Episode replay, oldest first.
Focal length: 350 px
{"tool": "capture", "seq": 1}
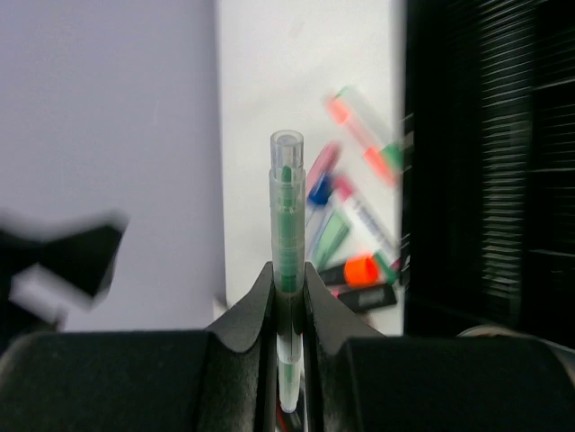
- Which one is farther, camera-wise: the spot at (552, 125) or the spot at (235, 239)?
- the spot at (235, 239)
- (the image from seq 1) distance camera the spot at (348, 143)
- 369 millimeters
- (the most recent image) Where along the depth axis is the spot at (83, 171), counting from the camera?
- 644 millimeters
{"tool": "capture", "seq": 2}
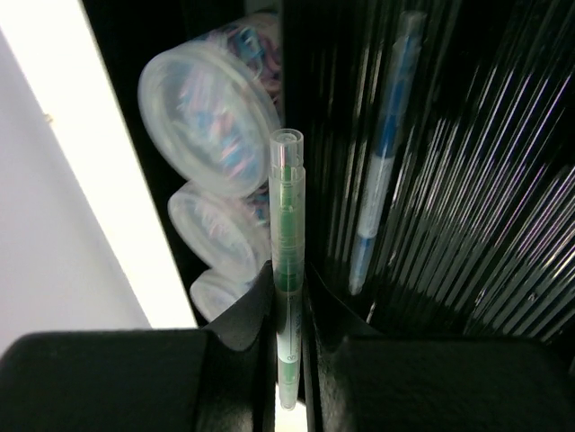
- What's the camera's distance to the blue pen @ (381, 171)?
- 152 millimeters
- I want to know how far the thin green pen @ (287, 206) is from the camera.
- 97 millimeters
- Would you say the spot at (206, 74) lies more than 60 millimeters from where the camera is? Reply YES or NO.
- YES
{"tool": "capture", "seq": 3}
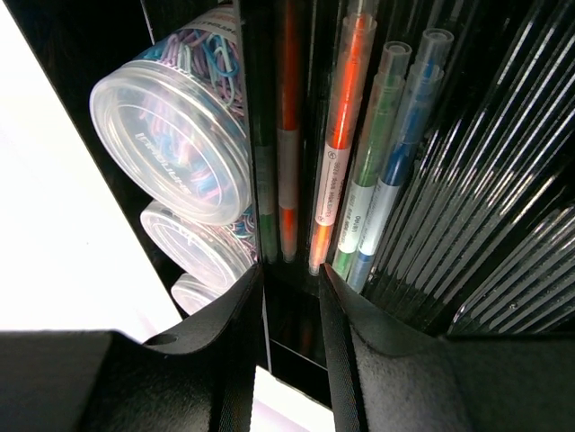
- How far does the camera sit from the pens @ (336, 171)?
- 141 millimeters
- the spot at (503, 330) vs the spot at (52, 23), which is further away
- the spot at (503, 330)
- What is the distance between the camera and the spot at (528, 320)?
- 159 millimeters
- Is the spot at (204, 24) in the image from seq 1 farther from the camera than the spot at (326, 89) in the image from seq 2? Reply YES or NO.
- YES
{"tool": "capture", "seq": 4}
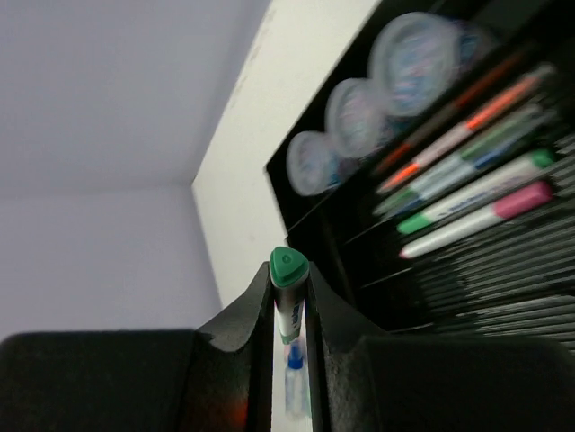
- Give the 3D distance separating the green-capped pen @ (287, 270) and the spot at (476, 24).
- 214 millimeters
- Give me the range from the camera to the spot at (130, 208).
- 903 millimeters
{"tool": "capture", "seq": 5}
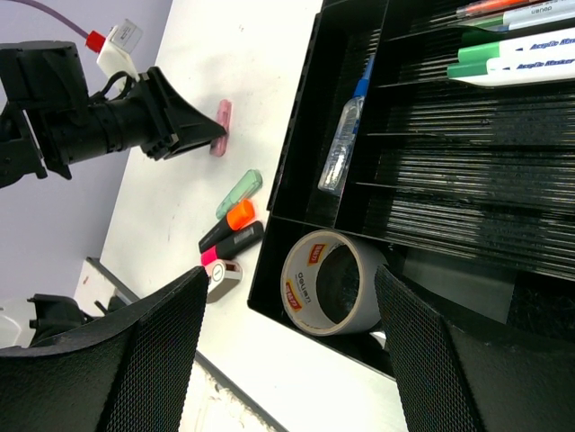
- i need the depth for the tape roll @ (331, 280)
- 333 millimeters
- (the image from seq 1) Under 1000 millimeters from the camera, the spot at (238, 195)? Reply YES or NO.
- YES
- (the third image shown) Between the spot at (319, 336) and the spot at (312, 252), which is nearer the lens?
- the spot at (312, 252)
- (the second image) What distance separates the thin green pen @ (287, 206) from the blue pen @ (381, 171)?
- 69 millimeters
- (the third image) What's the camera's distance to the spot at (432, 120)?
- 113 millimeters
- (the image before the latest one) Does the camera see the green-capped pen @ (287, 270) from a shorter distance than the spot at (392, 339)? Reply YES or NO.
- NO
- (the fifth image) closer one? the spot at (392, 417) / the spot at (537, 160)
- the spot at (537, 160)
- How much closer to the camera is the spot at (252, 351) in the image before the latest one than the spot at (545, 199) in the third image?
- 47 millimeters
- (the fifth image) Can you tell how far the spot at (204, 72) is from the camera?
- 590 millimeters
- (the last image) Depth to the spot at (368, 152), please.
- 305 millimeters
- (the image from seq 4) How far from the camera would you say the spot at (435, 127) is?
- 255 millimeters
